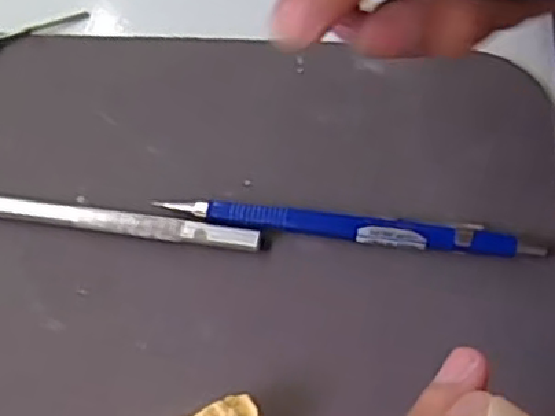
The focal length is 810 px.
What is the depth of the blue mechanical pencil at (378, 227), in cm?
29.2
